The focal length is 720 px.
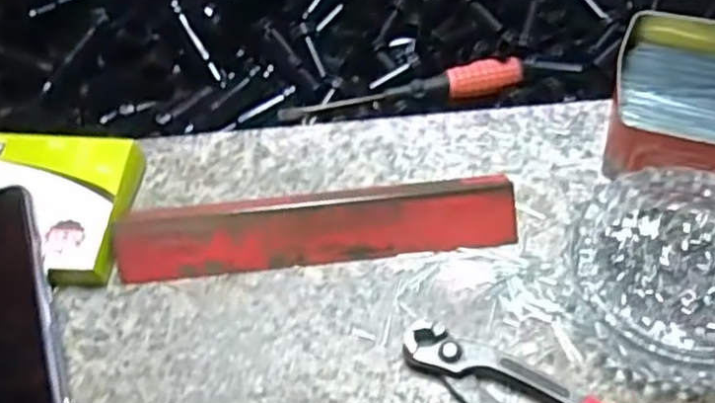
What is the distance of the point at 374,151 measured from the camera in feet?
1.54

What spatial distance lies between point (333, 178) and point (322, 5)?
136 mm

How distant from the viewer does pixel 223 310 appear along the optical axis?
41.4 cm

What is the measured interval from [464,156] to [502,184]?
0.05 meters

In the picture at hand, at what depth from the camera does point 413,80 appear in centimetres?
48.9

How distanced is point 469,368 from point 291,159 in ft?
0.61

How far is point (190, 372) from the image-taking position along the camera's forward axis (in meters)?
0.39

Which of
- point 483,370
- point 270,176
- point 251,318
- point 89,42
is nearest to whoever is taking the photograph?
point 483,370

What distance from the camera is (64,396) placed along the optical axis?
381mm

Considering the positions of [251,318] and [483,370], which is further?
[251,318]

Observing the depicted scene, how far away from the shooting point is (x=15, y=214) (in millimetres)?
430

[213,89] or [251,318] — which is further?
[213,89]

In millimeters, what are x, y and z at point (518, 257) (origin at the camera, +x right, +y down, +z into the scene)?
(95, 33, 415)

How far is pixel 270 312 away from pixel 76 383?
10.9 cm

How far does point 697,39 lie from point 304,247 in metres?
0.28

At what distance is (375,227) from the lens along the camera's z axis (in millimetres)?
419

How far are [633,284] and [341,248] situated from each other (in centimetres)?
16.6

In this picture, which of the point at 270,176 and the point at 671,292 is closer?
the point at 671,292

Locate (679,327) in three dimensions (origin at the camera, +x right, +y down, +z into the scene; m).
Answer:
(0.171, 0.067, 0.366)

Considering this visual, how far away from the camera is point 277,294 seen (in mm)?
416

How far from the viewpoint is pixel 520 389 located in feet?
1.20

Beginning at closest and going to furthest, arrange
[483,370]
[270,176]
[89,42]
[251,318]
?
[483,370] < [251,318] < [270,176] < [89,42]

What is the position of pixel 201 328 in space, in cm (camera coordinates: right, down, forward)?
(-8.7, 7.2, 40.9)
